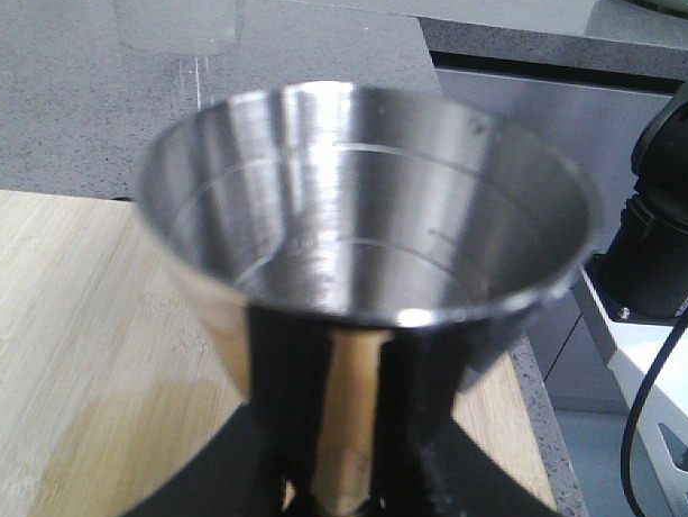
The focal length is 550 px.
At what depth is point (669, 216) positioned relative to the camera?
0.384 m

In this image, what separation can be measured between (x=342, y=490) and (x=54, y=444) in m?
0.146

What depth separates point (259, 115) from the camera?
10.1cm

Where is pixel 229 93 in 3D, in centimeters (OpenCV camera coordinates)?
(-9.1, -13.1, 43.8)

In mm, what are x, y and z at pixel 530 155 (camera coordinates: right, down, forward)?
(32, -17, 94)

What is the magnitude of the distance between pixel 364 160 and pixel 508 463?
0.139m

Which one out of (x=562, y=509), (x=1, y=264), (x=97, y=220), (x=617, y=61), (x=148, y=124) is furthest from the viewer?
(x=617, y=61)

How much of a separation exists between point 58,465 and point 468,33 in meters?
0.651

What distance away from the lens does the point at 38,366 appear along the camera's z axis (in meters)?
0.205

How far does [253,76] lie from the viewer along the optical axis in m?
0.470

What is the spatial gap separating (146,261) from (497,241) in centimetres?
19.2

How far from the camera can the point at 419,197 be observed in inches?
4.39

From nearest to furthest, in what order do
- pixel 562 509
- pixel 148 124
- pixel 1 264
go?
1. pixel 562 509
2. pixel 1 264
3. pixel 148 124

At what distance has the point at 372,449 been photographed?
70 mm

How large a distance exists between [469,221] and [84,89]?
0.393 m

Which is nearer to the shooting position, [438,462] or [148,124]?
[438,462]

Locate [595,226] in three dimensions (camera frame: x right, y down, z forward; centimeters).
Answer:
(3.5, -0.5, 7.8)

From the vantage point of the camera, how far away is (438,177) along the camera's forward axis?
0.354ft

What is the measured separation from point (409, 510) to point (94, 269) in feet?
0.710

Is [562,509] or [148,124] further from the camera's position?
[148,124]

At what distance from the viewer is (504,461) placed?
200 mm

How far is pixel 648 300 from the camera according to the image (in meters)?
0.422

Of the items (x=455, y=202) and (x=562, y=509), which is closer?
(x=455, y=202)
